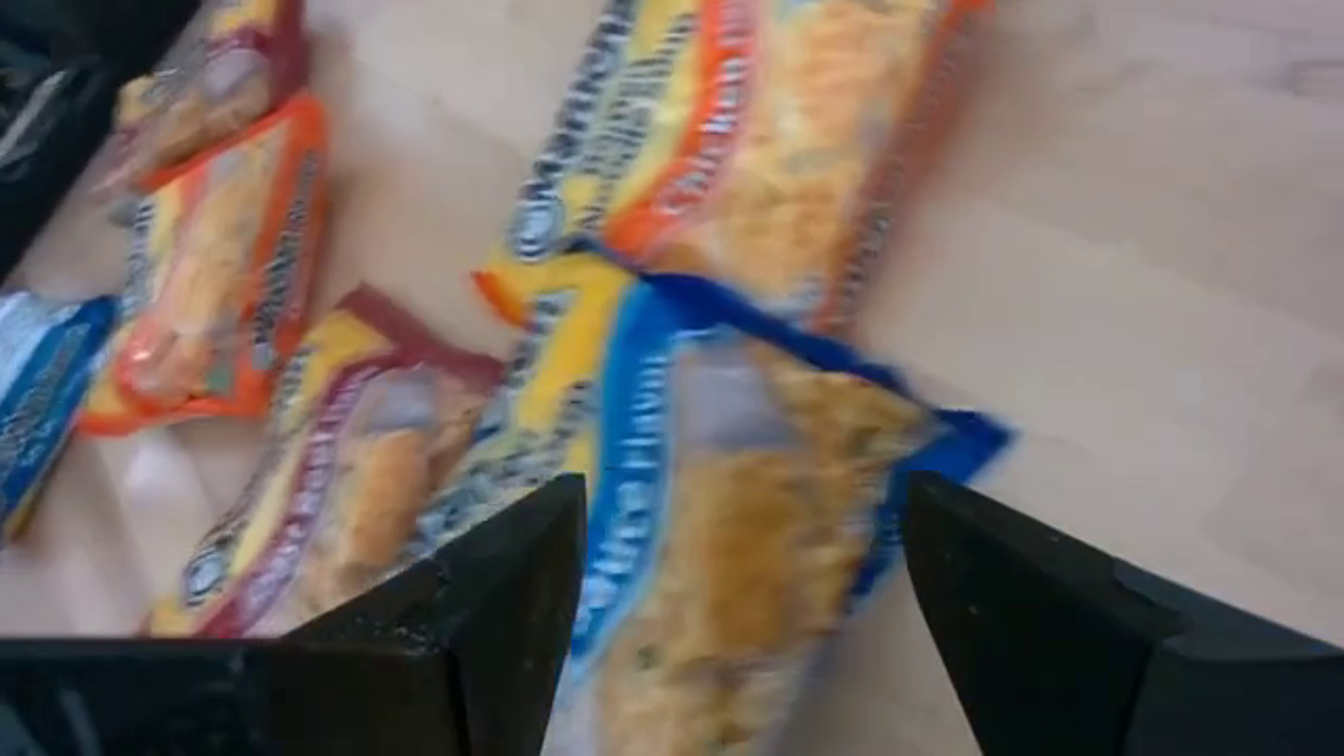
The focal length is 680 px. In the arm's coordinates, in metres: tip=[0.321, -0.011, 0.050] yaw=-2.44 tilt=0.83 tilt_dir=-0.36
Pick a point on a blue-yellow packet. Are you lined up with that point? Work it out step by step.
Blue-yellow packet: pixel (736, 505)
Spot straight below the gripper: (779, 511)
Error right in the picture ≈ -0.007 m
Error up in the picture ≈ 0.001 m
Picture right, in the arm's axes = (cos(yaw), sin(yaw)) = (cos(-2.44), sin(-2.44)) = (-0.764, -0.645)
Picture up, in the arm's axes = (-sin(yaw), cos(yaw)) = (0.645, -0.764)
Move = error right · picture right + error up · picture up = -0.007 · (-0.764, -0.645) + 0.001 · (0.645, -0.764) = (0.006, 0.004) m
Target = tip + move = (0.321, -0.011) + (0.006, 0.004) = (0.327, -0.007) m
Distance to move = √(0.006² + 0.004²) = 0.007 m
Lined up (within 0.02 m)? 0.007 < 0.02, so yes
